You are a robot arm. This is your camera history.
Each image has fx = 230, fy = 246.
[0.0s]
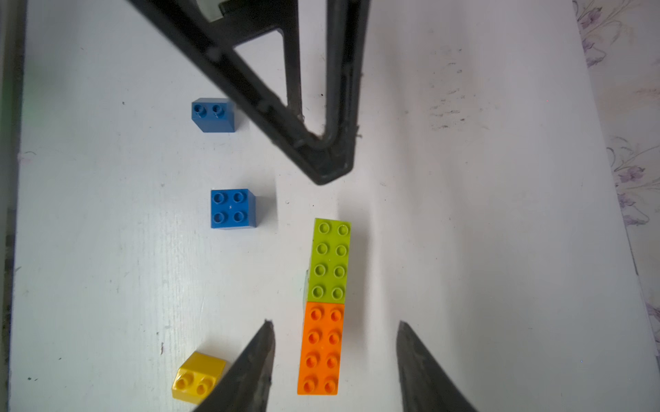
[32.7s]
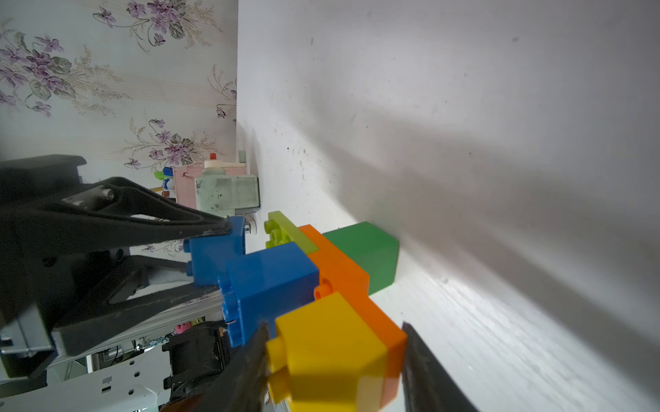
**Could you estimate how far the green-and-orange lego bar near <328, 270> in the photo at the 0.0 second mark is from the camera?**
196 mm

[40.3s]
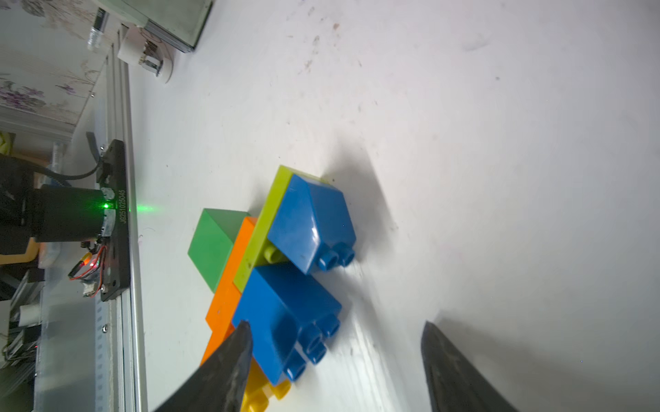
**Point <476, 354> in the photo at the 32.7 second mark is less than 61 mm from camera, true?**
No

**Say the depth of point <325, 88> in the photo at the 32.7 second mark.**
196 mm

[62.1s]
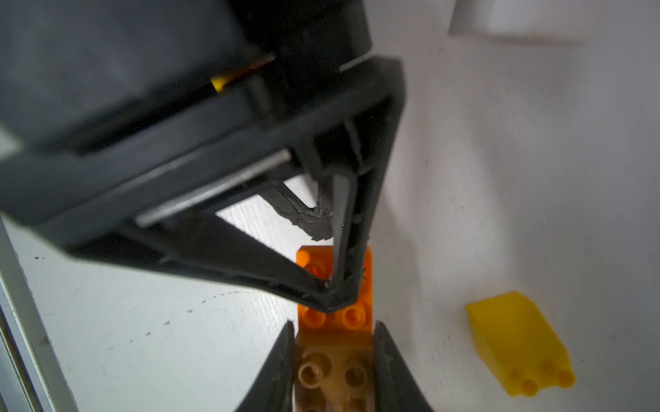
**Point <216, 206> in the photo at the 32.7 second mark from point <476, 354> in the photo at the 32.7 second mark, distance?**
354 mm

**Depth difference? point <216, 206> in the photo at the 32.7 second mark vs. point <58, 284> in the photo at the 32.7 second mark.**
241 mm

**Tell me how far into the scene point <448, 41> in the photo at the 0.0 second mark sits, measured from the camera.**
320 mm

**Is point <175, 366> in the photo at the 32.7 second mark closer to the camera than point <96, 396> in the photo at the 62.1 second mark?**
No

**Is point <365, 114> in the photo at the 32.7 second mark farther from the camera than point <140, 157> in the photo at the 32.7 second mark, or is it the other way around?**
Point <140, 157> in the photo at the 32.7 second mark

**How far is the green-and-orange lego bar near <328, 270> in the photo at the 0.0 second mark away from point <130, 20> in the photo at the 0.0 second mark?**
326 mm

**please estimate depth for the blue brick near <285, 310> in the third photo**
99 mm

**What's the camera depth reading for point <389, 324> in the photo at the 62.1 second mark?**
145 mm

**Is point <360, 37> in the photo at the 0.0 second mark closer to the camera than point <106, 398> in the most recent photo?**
Yes

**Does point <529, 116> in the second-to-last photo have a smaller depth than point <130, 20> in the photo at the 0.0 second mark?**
Yes

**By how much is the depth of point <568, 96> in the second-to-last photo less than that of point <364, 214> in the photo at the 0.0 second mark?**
185 mm

